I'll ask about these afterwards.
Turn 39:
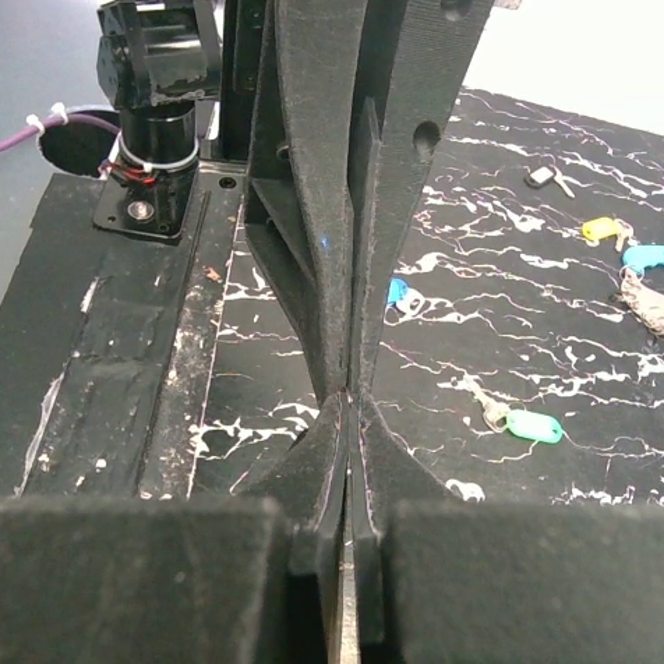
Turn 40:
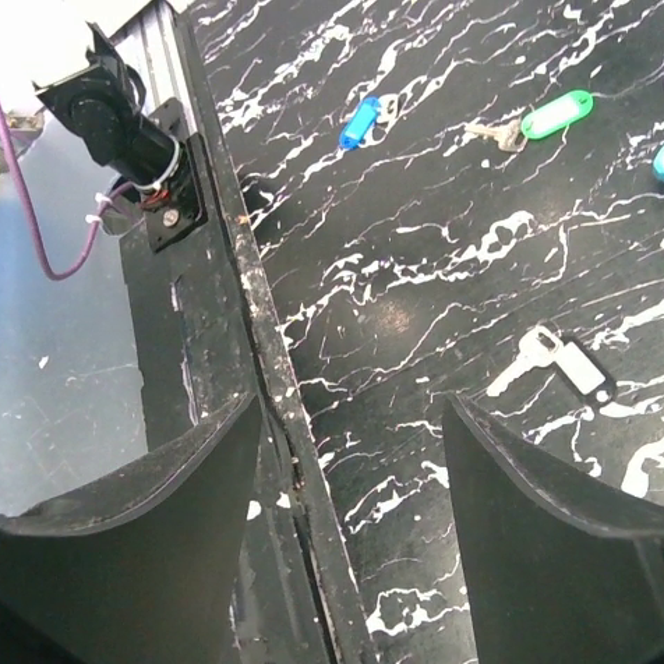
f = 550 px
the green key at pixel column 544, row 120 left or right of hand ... right
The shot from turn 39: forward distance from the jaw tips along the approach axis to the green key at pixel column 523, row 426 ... 14.2 centimeters
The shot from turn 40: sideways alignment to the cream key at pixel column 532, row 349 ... right by 10.8 centimeters
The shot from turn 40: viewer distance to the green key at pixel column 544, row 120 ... 37.6 centimeters
